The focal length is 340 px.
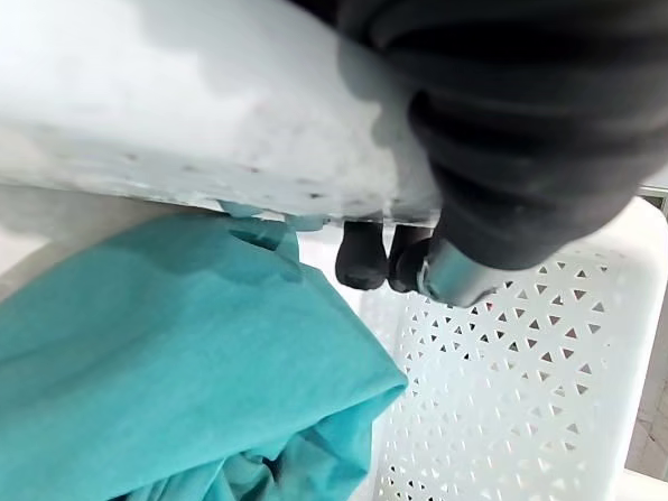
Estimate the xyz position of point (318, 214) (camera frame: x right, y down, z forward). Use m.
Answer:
(-0.005, -0.012, 0.118)

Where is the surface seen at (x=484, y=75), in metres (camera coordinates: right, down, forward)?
(0.018, -0.021, 0.040)

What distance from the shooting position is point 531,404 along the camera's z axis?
17.1 centimetres

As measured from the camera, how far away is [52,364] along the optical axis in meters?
0.11

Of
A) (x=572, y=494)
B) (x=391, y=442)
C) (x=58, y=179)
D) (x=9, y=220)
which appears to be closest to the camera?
(x=58, y=179)

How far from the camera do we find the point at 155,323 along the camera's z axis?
12.4cm

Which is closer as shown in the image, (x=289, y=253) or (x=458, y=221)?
(x=458, y=221)

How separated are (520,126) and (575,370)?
161mm

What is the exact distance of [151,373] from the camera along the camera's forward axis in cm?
11.8

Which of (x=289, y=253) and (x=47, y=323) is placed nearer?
(x=47, y=323)

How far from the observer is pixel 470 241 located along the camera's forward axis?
0.216 feet

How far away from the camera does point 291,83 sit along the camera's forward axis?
0.05 meters

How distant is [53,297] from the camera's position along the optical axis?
120 millimetres

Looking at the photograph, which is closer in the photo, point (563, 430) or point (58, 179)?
point (58, 179)

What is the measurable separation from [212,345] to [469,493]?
0.18 meters

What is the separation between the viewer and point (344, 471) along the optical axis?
166 mm

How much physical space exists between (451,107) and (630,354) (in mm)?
158

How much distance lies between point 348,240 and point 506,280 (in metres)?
0.06

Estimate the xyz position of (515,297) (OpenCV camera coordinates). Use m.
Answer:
(0.099, 0.026, 0.180)

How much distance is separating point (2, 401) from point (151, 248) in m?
0.06

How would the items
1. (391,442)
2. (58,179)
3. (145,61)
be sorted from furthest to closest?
(391,442) → (58,179) → (145,61)

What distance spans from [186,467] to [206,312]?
5.3cm

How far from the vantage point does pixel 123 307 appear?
0.13 m
